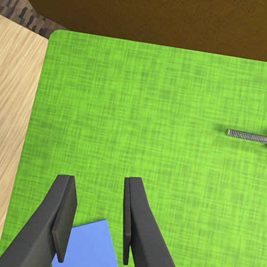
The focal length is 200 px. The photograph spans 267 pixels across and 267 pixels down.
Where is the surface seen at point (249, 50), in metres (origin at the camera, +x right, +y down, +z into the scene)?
(0.307, -0.223, 0.555)

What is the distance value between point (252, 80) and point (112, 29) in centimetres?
70.9

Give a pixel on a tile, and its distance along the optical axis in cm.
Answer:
[89,246], 20.2 cm

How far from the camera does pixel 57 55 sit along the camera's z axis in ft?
0.73

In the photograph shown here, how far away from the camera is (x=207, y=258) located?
206 millimetres

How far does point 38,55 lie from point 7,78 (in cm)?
4.7

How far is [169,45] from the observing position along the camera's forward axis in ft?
2.32

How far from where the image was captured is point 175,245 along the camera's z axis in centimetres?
20.7

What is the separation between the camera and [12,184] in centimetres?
21.1

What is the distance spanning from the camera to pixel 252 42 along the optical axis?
0.53 m

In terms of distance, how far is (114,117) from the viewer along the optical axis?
0.22 meters

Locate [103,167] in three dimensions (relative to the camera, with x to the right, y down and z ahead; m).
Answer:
(-0.033, 0.037, 0.213)

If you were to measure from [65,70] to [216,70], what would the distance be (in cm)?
16.8

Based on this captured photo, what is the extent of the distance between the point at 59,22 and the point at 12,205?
1023 millimetres

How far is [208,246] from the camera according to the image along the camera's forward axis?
8.16 inches
